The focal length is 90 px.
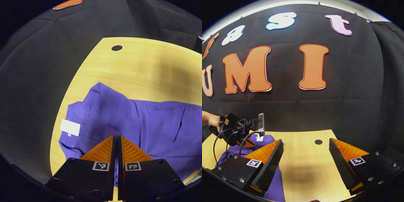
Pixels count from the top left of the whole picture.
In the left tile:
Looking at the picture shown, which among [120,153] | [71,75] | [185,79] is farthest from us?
[71,75]

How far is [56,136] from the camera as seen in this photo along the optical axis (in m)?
0.336

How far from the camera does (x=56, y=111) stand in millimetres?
364

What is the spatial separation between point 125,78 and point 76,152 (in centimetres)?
35.2

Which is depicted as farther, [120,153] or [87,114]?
[87,114]

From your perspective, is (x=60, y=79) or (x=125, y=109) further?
(x=60, y=79)

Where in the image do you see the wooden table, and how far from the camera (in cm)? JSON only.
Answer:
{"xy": [146, 64], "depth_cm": 29.8}

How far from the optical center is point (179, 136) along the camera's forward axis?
162 millimetres

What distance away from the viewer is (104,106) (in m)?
0.266

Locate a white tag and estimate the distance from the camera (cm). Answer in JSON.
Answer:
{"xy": [70, 127], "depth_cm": 31.1}

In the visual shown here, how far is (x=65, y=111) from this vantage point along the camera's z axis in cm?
35.2

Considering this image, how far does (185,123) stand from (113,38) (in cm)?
60.3

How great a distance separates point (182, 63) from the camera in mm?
242

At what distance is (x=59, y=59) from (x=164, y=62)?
1.359 ft

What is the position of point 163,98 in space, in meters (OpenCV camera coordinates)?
(0.197, -0.013, 0.238)

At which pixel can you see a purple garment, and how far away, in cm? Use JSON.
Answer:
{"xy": [160, 123], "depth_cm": 20.2}

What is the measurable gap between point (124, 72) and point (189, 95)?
0.269 m

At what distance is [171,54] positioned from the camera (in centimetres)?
27.1

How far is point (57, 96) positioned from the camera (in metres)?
0.349

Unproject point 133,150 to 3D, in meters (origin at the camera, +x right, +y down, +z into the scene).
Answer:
(0.039, 0.071, 0.092)
